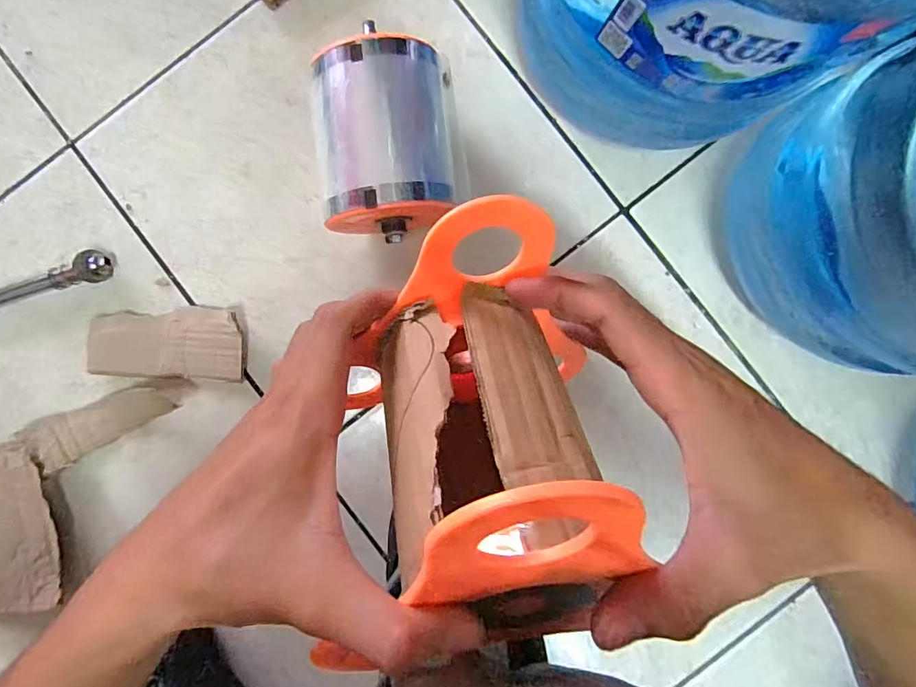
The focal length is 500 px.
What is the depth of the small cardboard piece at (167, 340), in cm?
49.0
